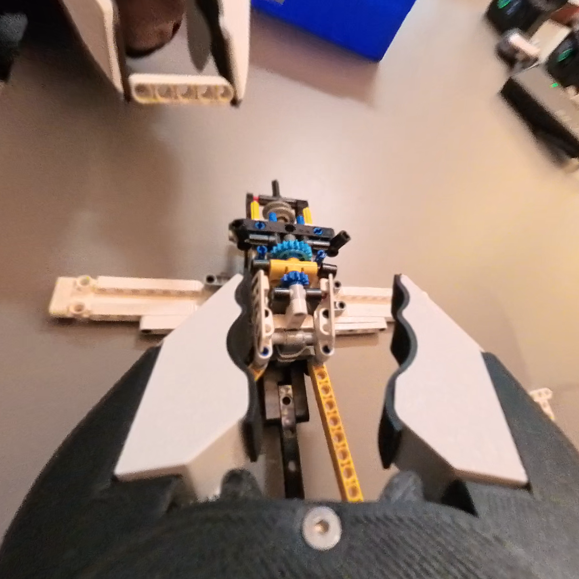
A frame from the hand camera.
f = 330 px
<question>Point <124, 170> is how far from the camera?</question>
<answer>23.4 cm.</answer>
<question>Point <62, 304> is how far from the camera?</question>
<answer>18.1 cm.</answer>
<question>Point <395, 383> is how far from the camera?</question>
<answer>7.7 cm.</answer>
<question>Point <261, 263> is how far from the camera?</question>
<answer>16.3 cm.</answer>
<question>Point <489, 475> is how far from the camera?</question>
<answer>5.6 cm.</answer>
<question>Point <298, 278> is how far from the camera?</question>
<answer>16.0 cm.</answer>
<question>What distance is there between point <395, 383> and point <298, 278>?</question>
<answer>9.0 cm.</answer>
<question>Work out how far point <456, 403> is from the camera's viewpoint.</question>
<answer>7.0 cm.</answer>
